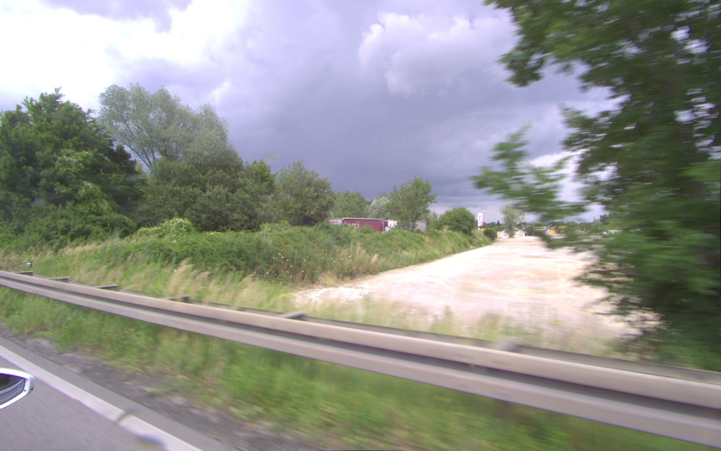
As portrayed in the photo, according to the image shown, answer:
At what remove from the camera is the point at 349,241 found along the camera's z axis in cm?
3183

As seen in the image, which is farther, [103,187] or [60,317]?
[103,187]

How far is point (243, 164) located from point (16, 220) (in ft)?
54.0

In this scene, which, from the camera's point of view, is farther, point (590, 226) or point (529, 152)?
point (529, 152)

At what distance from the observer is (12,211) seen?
22.2 m

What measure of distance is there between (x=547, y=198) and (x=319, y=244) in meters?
24.8

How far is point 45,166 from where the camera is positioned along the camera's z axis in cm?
2244

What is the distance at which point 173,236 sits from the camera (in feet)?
58.6

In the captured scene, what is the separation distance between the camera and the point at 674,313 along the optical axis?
165 inches

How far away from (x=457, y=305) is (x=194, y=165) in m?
26.0

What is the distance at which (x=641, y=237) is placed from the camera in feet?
12.0

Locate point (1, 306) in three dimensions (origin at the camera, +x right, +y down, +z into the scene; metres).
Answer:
(-7.23, 1.43, 7.41)

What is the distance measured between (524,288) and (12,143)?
101ft

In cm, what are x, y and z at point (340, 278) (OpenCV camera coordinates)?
(-142, 304, 2516)

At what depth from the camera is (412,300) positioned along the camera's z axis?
18032mm

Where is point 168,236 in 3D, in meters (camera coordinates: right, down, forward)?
(-9.37, 0.22, 17.90)

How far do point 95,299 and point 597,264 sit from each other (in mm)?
6591

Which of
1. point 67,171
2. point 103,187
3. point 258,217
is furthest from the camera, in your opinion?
point 258,217

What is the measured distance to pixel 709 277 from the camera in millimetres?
3096

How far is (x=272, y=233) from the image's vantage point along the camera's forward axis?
80.5 ft

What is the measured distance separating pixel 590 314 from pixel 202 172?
1129 inches

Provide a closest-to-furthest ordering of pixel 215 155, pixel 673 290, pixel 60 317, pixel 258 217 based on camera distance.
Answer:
pixel 673 290
pixel 60 317
pixel 215 155
pixel 258 217

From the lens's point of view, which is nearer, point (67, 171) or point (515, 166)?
point (515, 166)
